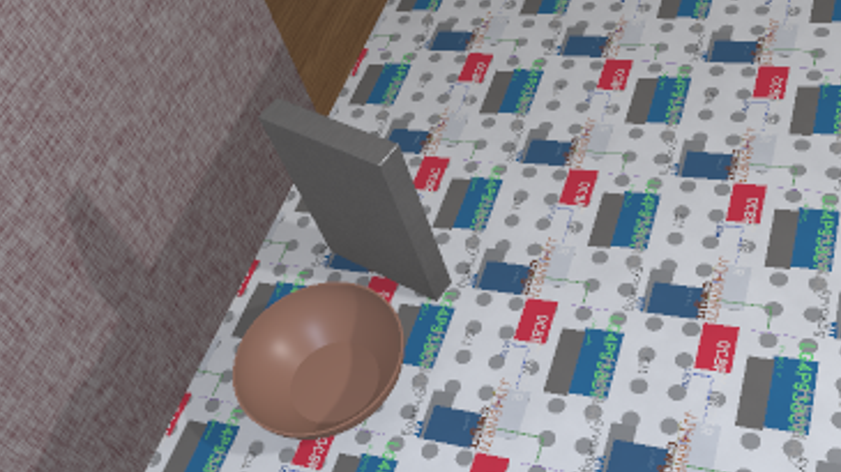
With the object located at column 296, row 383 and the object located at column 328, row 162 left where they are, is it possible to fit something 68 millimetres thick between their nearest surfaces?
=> No.
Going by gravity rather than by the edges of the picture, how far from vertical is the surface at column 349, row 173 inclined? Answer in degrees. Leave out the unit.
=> 0
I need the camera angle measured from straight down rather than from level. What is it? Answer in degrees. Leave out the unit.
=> 42
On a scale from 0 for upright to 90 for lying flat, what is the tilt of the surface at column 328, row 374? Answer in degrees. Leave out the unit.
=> 90
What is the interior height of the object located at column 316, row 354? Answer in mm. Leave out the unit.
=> 54
